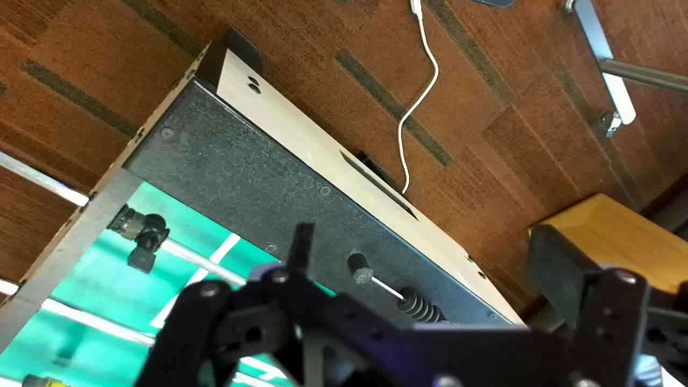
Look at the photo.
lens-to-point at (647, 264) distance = 1.84 m.
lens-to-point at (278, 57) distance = 1.28 m.
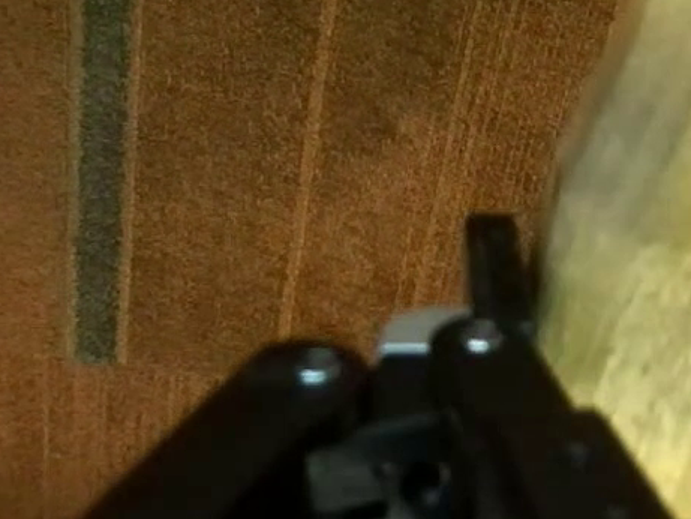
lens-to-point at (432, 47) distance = 1.03 m.
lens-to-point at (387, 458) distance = 0.12 m.
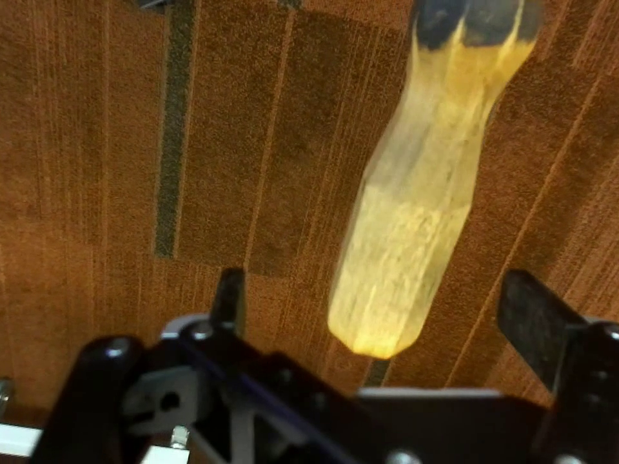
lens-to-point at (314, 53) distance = 0.92 m.
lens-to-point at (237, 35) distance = 0.90 m.
